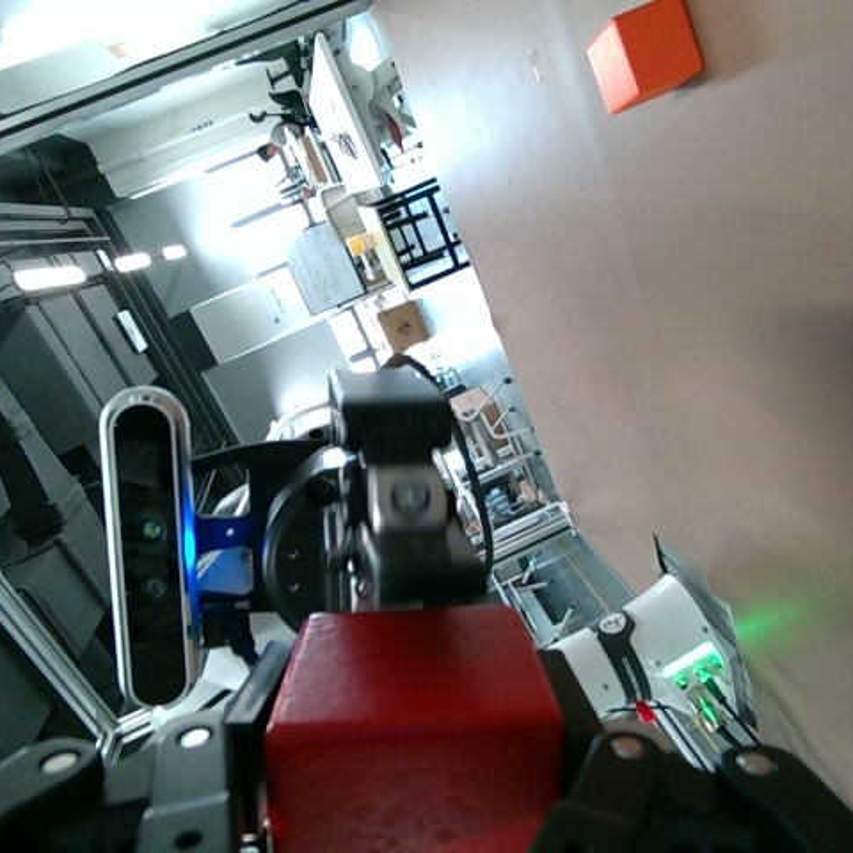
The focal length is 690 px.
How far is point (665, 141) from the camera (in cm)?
51.7
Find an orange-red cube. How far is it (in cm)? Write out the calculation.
Location: (642, 54)
Edge pixels: (593, 74), (693, 32)
Apparent size = √((693 − 593)² + (74 − 32)²) = 108 px
True size ≈ 6.8 cm
Distance = focal length × true size / apparent size = 690 × 6.8 / 108 = 43.4 cm
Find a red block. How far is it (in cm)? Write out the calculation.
Location: (411, 713)
Edge pixels: (267, 729), (564, 729)
Apparent size = 564 − 267 = 297 px
True size ≈ 5.1 cm
Distance = focal length × true size / apparent size = 690 × 5.1 / 297 = 11.8 cm
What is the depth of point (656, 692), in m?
0.935
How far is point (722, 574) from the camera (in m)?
0.802
